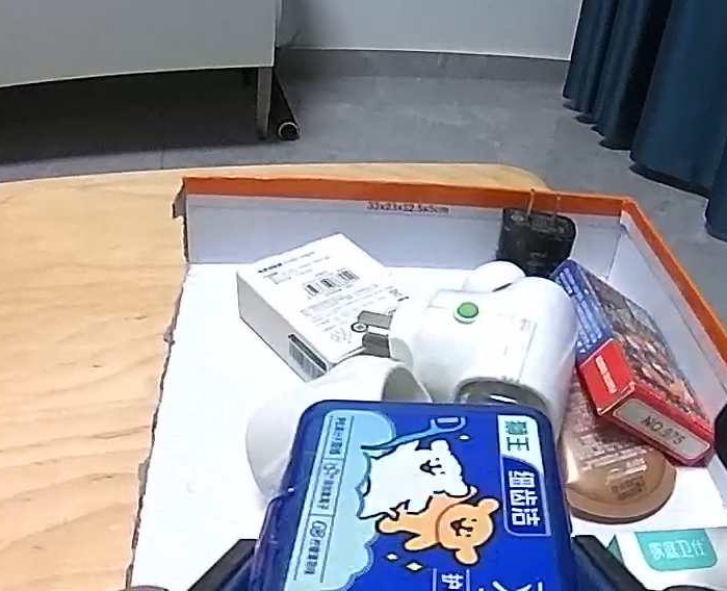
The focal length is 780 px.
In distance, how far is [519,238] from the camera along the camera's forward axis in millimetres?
363

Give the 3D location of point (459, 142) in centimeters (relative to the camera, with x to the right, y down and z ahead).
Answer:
(18.9, -31.1, 153.8)

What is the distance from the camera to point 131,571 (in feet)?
0.777

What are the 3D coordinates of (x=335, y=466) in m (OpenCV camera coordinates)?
(-0.006, 0.035, 0.157)

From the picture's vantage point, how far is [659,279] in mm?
362

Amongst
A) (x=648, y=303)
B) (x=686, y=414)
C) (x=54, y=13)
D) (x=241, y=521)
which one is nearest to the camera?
(x=241, y=521)

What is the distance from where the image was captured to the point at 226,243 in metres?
0.379

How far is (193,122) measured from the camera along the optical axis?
1.522 m

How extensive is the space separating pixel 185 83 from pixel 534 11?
0.841 metres

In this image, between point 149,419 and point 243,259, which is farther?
point 243,259

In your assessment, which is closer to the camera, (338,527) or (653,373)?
(338,527)

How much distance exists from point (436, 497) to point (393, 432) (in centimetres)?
2.4

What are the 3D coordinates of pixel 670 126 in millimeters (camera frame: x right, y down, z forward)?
(598, -346, 1427)

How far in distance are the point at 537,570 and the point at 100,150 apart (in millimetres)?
1421

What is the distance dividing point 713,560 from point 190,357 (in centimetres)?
22.2

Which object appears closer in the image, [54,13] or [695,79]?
[54,13]

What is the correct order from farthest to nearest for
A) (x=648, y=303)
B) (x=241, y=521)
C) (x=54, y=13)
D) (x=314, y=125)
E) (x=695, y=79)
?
(x=314, y=125), (x=695, y=79), (x=54, y=13), (x=648, y=303), (x=241, y=521)

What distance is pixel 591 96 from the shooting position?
167.3 centimetres

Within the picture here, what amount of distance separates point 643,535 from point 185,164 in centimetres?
124.1

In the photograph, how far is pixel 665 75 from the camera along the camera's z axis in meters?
1.390

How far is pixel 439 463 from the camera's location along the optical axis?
0.157 meters

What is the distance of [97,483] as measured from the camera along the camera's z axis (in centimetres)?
26.5

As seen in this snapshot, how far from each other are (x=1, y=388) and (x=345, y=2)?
1580mm
